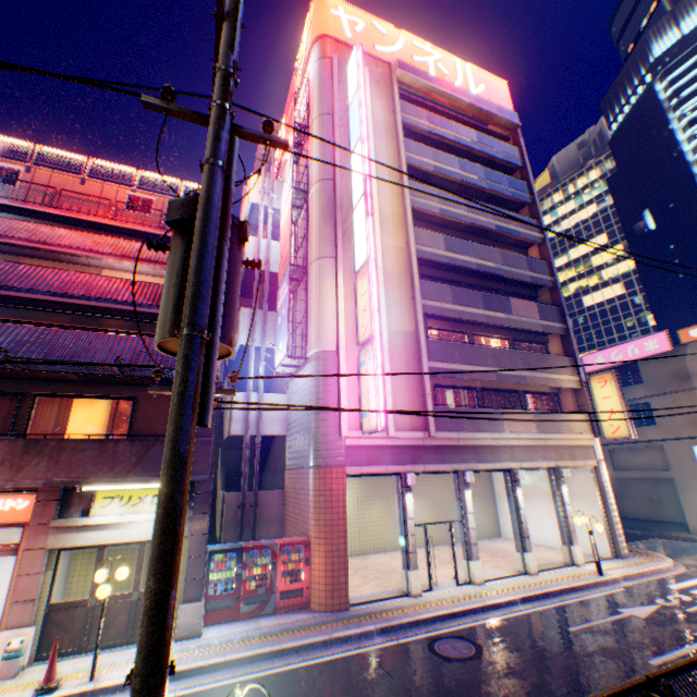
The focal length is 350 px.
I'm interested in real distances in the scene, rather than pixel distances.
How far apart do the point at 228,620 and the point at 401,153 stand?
22399 millimetres

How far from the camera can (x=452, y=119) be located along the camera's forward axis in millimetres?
24484

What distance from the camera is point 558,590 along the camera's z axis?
12867 millimetres

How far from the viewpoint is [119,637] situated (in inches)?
372

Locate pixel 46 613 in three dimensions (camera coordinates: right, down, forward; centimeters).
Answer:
(-787, 691, 908)

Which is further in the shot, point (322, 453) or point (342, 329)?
point (342, 329)

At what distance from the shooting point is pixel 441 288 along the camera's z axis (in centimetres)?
1766

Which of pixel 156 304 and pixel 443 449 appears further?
pixel 443 449

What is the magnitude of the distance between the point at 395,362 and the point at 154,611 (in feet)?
44.7

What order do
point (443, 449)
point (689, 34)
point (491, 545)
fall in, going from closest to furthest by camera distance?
point (443, 449), point (491, 545), point (689, 34)

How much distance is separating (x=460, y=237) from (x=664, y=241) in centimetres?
4698

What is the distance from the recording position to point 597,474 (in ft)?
59.1

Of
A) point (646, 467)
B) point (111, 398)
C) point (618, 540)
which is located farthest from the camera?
point (646, 467)

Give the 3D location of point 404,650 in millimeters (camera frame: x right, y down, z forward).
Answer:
(1486, 8008, 9234)

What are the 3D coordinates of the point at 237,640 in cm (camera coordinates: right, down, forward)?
(-304, 804, 958)

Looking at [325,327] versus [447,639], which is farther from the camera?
[325,327]

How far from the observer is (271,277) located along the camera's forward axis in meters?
21.9

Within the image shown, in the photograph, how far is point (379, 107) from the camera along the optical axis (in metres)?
20.7

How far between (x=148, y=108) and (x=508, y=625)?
14.6 meters

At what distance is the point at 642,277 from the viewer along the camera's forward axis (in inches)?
2007

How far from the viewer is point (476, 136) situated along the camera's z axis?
2339 cm

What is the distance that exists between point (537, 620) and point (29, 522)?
1505 centimetres

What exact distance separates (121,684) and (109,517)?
12.6 feet
